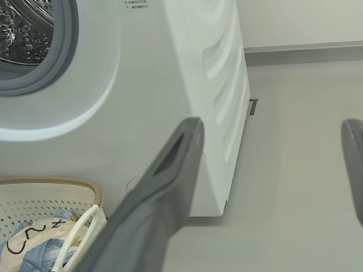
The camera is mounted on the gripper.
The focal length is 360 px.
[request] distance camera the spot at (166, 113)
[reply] 20.3 in
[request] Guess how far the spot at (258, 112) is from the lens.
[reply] 36.1 in
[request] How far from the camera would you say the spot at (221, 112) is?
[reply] 25.6 in
